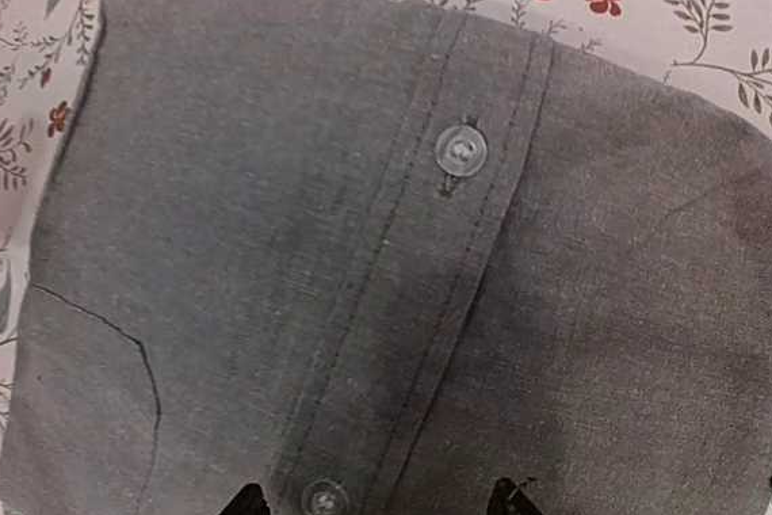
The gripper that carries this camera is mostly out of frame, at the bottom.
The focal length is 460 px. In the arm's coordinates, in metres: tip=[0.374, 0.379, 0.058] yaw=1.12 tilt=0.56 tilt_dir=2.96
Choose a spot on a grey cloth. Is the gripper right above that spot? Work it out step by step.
Grey cloth: at (270, 300)
Spot straight below the gripper: (382, 490)
Error right in the image: about -0.027 m
Error up in the image: about 0.046 m
Image right, in the arm's axes = (cos(yaw), sin(yaw)) = (cos(1.12), sin(1.12)) = (0.436, 0.900)
Image up, in the arm's axes = (-sin(yaw), cos(yaw)) = (-0.900, 0.436)
Move = error right * image right + error up * image up = -0.027 * (0.436, 0.900) + 0.046 * (-0.900, 0.436) = (-0.053, -0.004) m
New position = tip + move = (0.374, 0.379) + (-0.053, -0.004) = (0.321, 0.375) m
Distance to move = sqrt((-0.053)^2 + (-0.004)^2) = 0.053 m
Lined up (within 0.02 m)? 0.053 >= 0.02, so no
